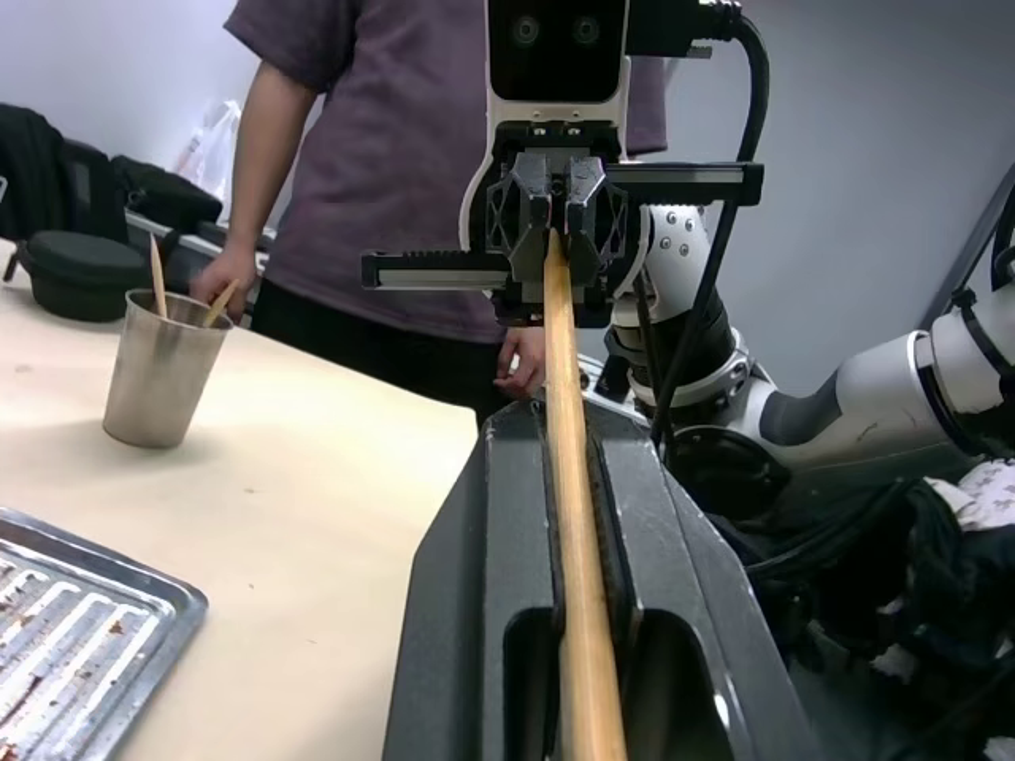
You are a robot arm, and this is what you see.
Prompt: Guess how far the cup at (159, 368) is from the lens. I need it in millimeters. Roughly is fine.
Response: Around 387 mm

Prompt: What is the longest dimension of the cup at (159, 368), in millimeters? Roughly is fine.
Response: Around 102 mm

